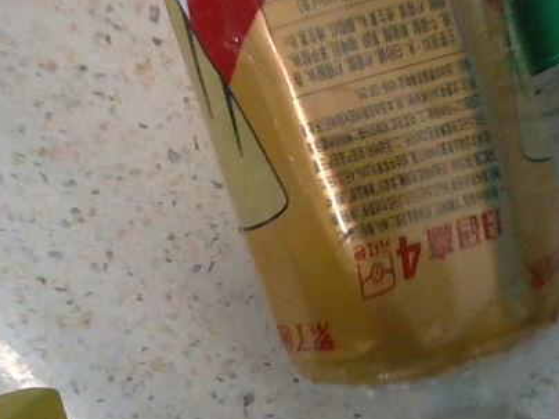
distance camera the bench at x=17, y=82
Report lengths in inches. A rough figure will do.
Around 6 inches.
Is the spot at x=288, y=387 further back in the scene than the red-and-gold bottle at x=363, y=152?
Yes.
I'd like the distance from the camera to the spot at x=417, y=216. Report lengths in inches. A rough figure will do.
Around 3 inches.
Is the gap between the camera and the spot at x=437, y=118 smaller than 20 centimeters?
Yes.
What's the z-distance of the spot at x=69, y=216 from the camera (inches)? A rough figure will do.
Around 6 inches.
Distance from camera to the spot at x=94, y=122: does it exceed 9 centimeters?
Yes.
